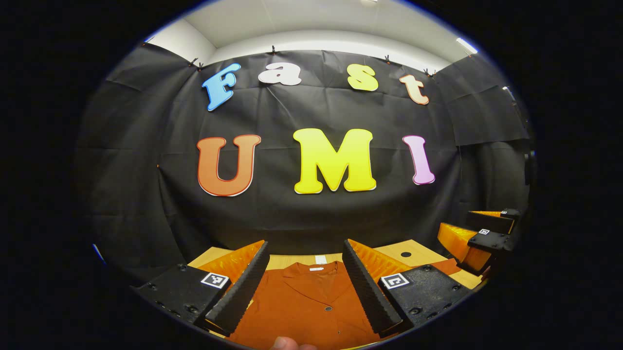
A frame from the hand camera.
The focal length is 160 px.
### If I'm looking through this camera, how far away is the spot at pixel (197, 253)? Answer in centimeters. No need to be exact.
60 centimeters

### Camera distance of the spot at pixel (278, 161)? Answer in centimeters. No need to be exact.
61 centimeters

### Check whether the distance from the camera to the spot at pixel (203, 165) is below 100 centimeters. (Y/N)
Y

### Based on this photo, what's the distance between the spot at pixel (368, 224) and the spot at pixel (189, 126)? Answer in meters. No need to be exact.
1.07 meters

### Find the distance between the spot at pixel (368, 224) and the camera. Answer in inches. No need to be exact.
25 inches

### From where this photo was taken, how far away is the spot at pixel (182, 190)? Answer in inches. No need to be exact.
23 inches

